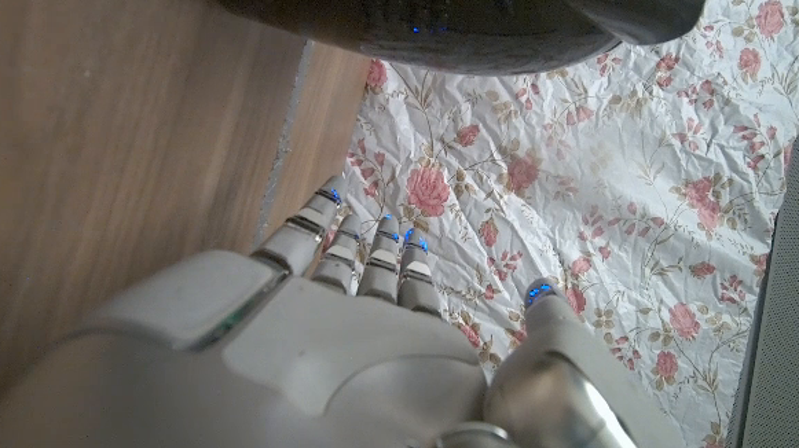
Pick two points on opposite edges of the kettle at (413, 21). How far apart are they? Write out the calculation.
Physical span ~ 18.7 cm
Edge pixels: (259, 21), (696, 21)
Apparent span = 696 - 259 = 437 px
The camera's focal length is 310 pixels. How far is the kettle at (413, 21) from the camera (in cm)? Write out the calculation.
Depth = focal length * physical span / apparent span = 310 * 18.7 / 437 = 13.3 cm
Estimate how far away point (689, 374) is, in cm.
55.8
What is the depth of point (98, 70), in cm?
9.9
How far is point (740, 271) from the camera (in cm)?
56.0
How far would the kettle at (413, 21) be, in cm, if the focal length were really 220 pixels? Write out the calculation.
Depth = focal length * physical span / apparent span = 220 * 18.7 / 437 = 9.4 cm
